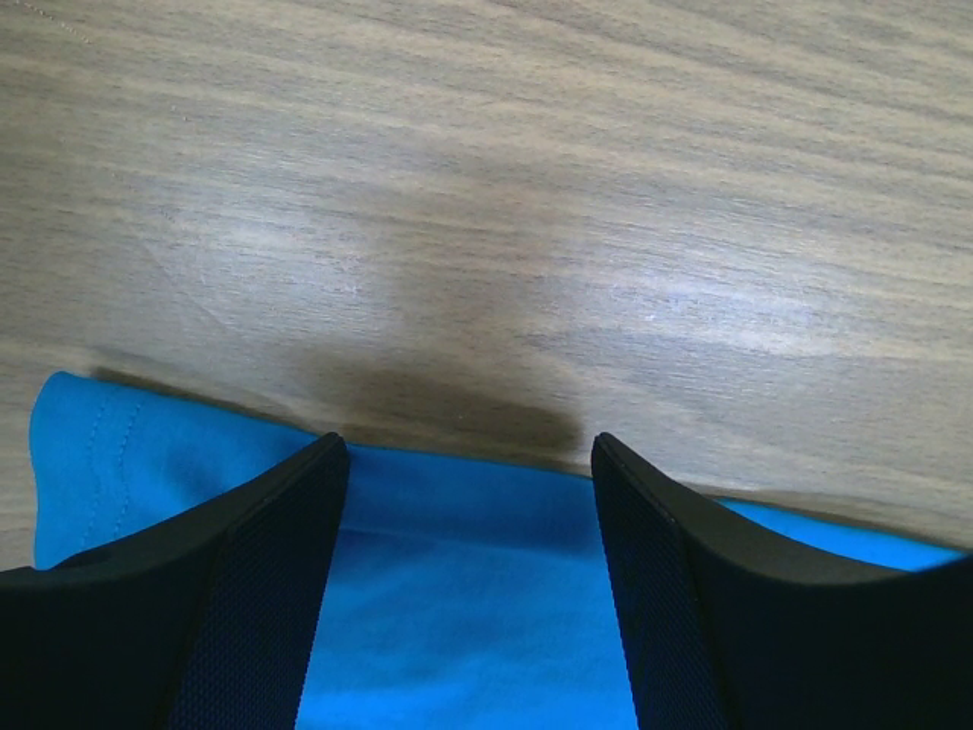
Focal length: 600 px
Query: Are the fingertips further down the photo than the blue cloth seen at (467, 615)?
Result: No
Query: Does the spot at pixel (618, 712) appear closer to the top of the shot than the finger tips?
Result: No
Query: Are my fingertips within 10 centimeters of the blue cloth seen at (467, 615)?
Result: Yes
